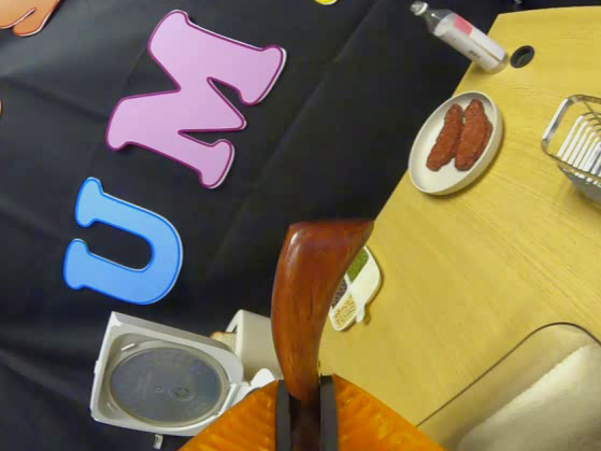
1. For this image, is the point at <382, 277> less than 300 mm away from the camera? Yes or no?
no
2. From the camera's point of view, which is nearer: the point at <308, 280> or the point at <187, 362>?
The nearer one is the point at <308, 280>.
3. Distance between the point at <86, 238> and the point at <187, 362> please
It's about 473 mm.
4. Which of the point at <173, 17> or the point at <385, 441> is the shorter distance from the camera?
The point at <385, 441> is nearer the lens.
5. Estimate the distance that separates the point at <385, 441> and the point at <173, 17>.
roughly 823 mm
6. distance camera the point at <86, 238>
I'd estimate 717 mm.
